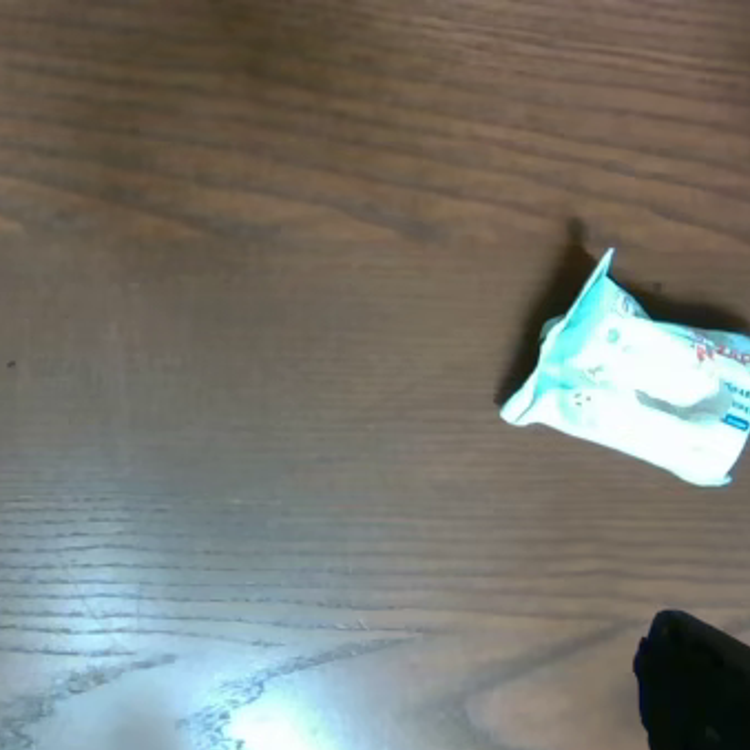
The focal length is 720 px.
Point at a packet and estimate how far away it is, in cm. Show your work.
Location: (647, 386)
Edge pixels: (544, 327), (747, 436)
Span in pixels = √((747 − 544)² + (436 − 327)²) = 230 px
True span ≈ 10.5 cm
Depth = focal length × true span / span in pixels = 720 × 10.5 / 230 = 32.9 cm
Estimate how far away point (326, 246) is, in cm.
31.7
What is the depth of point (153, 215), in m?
0.305
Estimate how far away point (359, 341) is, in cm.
32.1
